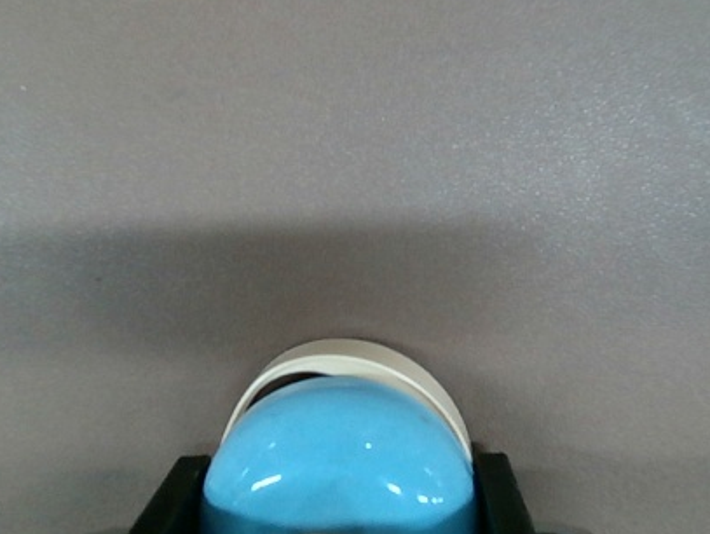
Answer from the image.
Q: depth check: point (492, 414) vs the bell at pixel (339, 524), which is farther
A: point (492, 414)
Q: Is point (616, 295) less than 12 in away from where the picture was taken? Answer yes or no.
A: Yes.
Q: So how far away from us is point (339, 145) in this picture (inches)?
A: 6.1
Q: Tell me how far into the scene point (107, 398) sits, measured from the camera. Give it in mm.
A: 166
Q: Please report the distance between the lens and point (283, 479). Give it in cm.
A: 12.3
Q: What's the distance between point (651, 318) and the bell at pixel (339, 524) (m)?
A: 0.083
